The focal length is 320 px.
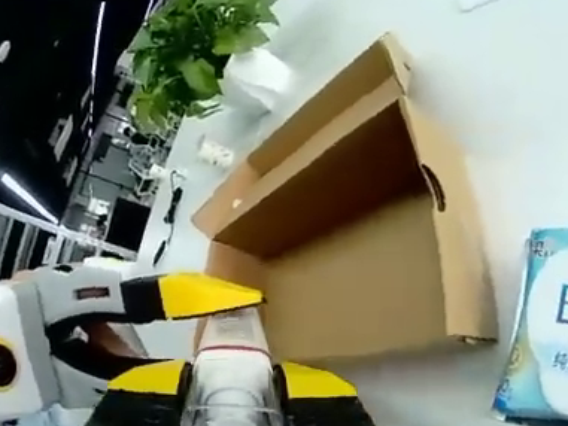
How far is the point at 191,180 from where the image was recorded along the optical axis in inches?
38.38

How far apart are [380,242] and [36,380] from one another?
281mm

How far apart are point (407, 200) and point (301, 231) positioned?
12.8cm

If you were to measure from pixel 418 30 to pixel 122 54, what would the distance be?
6515 mm

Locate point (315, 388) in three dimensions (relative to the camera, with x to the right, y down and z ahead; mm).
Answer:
(12, 56, 90)

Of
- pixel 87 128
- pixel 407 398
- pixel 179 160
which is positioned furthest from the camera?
pixel 87 128

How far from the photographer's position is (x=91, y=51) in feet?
13.253

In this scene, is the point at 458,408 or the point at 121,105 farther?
the point at 121,105

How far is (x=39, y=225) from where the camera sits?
1.662 meters

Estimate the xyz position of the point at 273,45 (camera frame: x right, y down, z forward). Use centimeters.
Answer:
(-1.3, -45.1, 76.1)

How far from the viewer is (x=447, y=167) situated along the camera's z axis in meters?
0.186

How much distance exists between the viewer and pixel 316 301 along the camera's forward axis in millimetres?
319

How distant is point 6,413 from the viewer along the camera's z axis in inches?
3.26

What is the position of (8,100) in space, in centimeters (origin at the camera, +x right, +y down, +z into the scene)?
(-313.6, -137.6, 242.1)

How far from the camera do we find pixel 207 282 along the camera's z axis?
0.460ft

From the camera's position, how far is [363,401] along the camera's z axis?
22.7 cm

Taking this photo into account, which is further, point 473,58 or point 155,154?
point 155,154

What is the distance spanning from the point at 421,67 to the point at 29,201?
5.363 meters

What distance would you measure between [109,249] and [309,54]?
6.236 ft

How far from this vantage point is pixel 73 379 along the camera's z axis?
0.131 m

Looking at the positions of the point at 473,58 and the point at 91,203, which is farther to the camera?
the point at 91,203

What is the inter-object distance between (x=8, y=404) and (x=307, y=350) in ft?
0.882

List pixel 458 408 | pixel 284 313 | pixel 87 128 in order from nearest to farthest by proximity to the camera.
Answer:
pixel 458 408 < pixel 284 313 < pixel 87 128
